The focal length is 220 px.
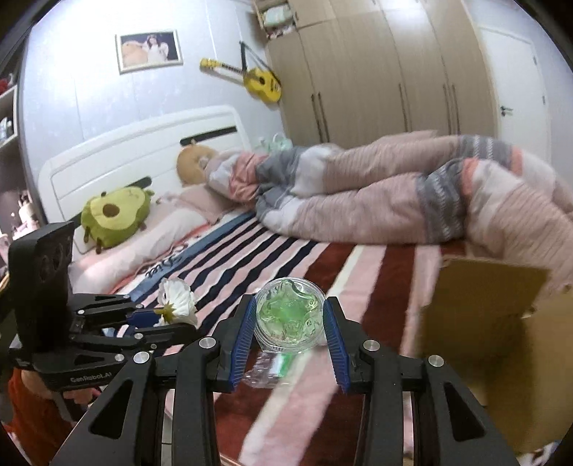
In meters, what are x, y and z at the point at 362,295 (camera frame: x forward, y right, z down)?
(0.376, 0.137, 0.111)

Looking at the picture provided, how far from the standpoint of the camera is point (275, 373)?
26.8cm

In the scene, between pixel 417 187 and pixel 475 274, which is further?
pixel 417 187

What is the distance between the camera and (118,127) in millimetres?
912

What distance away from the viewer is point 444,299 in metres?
0.167

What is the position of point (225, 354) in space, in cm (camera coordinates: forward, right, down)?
(7.3, -2.3, 4.6)

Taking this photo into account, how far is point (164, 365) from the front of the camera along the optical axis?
0.215ft

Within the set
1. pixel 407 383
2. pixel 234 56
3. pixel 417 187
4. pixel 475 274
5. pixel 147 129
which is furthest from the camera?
pixel 234 56

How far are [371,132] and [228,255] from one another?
5.943ft

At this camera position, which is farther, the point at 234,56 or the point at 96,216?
the point at 234,56

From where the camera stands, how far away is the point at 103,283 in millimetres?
525

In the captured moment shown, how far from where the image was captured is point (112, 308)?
152mm

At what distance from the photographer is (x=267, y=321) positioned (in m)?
0.136

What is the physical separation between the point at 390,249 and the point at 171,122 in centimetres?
135.2

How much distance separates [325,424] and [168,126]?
148.1 cm

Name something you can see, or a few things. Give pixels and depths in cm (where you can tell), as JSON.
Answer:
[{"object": "daisy", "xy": [176, 302], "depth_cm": 15.5}, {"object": "avocado plush", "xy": [114, 215], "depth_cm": 72.7}, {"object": "cardboard box", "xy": [505, 335]}, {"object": "white headboard", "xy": [141, 150], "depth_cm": 98.0}]

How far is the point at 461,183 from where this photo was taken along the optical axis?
38.4 centimetres

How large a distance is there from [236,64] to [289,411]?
7.457 feet
